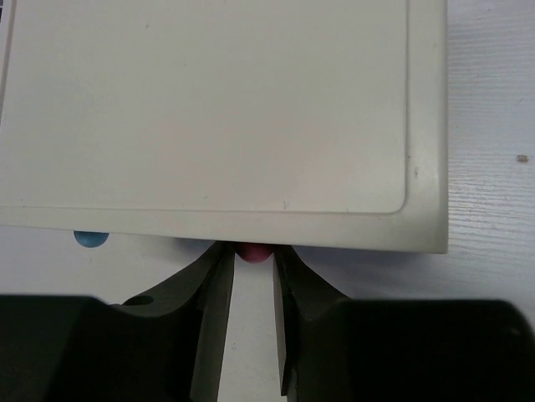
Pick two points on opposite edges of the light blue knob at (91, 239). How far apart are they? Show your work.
True size ≈ 1.8 cm
Opposite edges: (75, 239), (106, 239)
Size in the image = 106 − 75 = 31 px
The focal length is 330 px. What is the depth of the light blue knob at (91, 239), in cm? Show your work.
Depth = focal length × true size / size in the image = 330 × 1.8 / 31 = 19.2 cm
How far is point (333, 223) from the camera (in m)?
0.092
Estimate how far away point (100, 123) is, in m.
0.140
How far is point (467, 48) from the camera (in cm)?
23.0
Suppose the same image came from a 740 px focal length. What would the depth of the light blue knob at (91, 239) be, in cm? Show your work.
Depth = focal length × true size / size in the image = 740 × 1.8 / 31 = 43.0 cm
